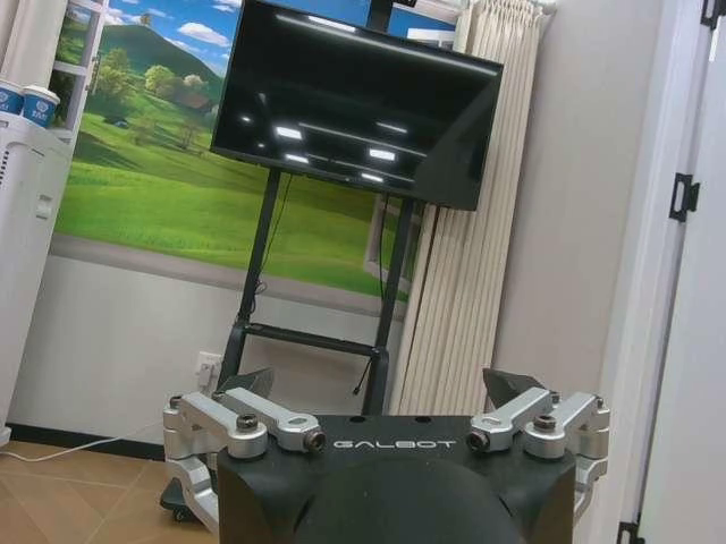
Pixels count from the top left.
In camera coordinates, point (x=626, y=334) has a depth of 1.12 m.
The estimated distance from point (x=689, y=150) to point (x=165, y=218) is 1.72 m.
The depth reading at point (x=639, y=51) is 1.31 m.
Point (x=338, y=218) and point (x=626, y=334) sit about 1.09 m from each other.
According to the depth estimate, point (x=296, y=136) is 1.53 m from the camera.
